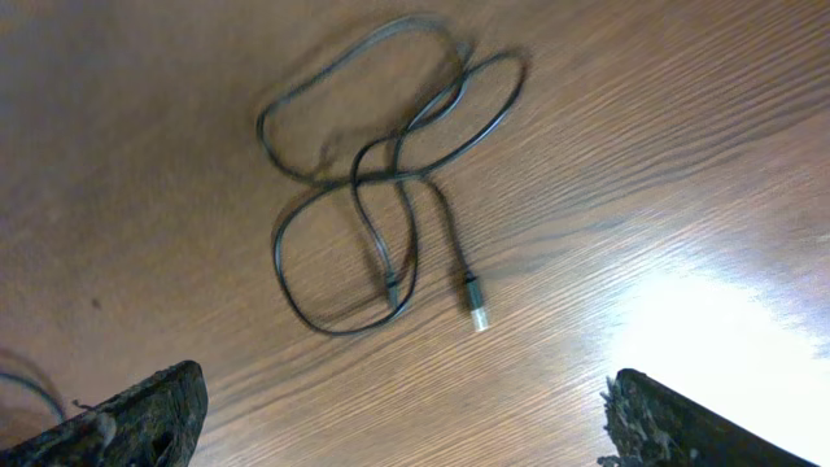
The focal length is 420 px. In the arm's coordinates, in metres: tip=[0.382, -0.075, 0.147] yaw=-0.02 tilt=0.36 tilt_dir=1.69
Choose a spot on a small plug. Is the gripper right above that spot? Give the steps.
Small plug: pixel (471, 280)
Spot straight below the gripper: (427, 275)
Gap right in the picture ≈ 0.025 m
Gap up in the picture ≈ -0.002 m
Picture right, in the arm's axes = (cos(yaw), sin(yaw)) = (cos(-0.02), sin(-0.02)) = (1.000, -0.020)
Picture up, in the arm's axes = (-sin(yaw), cos(yaw)) = (0.020, 1.000)
Move = gap right × picture right + gap up × picture up = 0.025 × (1.000, -0.020) + (-0.002) × (0.020, 1.000) = (0.025, -0.003) m
New position = tip + move = (0.382, -0.075) + (0.025, -0.003) = (0.407, -0.078) m
Length of the move = √(0.025² + (-0.003)²) = 0.025 m
Lined up (within 0.02 m)? 0.025 ≥ 0.02, so no
